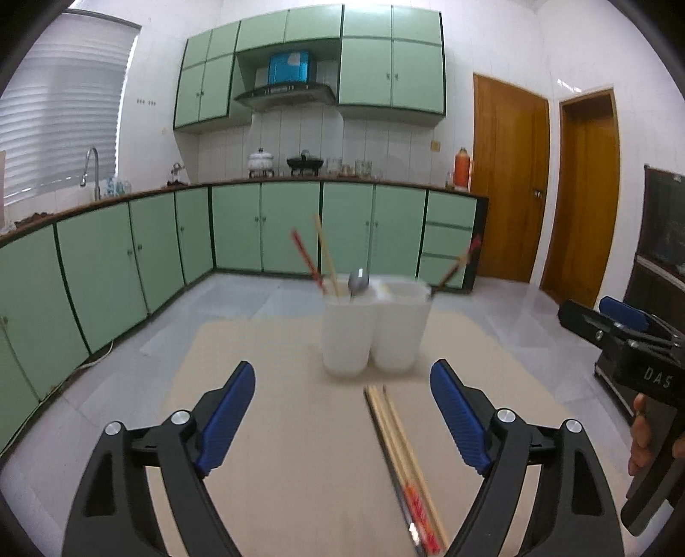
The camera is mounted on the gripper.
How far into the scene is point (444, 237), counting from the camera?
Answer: 1.7 metres
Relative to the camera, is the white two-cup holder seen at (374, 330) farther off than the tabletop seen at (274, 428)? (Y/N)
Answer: Y
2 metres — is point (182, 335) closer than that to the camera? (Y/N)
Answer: Y
